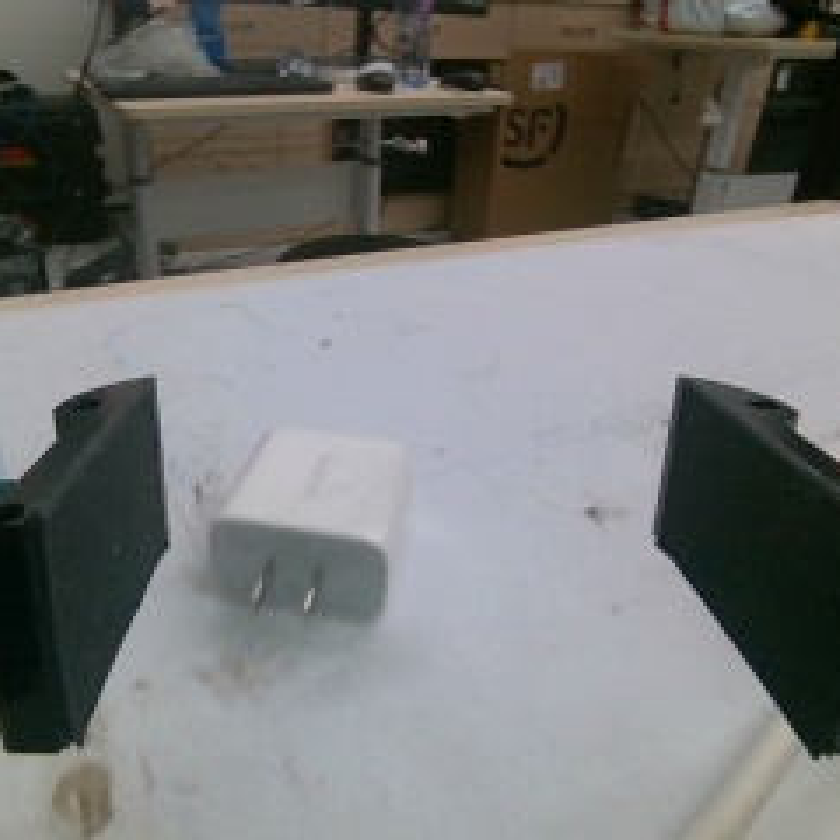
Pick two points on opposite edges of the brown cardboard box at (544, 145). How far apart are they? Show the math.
True span ≈ 60.0 cm
Opposite edges: (456, 145), (624, 145)
Span in the image = 624 - 456 = 168 px
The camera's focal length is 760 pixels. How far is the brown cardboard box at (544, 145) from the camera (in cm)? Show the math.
Depth = focal length × true span / span in the image = 760 × 60.0 / 168 = 271.4 cm
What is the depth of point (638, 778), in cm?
16.3
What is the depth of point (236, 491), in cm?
20.2
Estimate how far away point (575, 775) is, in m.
0.16
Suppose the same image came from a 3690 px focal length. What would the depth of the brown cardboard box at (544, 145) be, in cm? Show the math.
Depth = focal length × true span / span in the image = 3690 × 60.0 / 168 = 1317.9 cm
